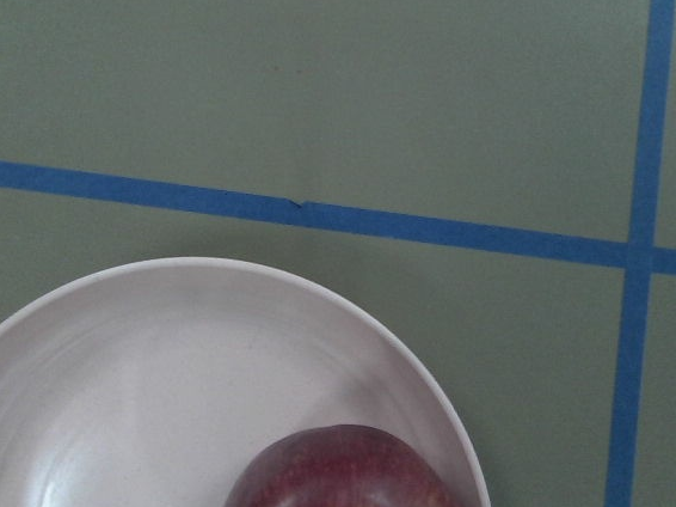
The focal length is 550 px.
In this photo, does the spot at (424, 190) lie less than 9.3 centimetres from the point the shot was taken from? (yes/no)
no
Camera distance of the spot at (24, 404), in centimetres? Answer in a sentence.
The camera sees the spot at (24, 404) at a depth of 19.3 centimetres.
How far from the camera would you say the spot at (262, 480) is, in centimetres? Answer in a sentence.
Looking through the camera, the spot at (262, 480) is about 15.0 centimetres away.
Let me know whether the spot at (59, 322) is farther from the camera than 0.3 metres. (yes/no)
no
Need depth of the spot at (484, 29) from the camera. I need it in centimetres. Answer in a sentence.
Seen from the camera, the spot at (484, 29) lies at a depth of 22.0 centimetres.
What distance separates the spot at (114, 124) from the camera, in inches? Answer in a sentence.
In camera coordinates, the spot at (114, 124) has a depth of 8.4 inches.
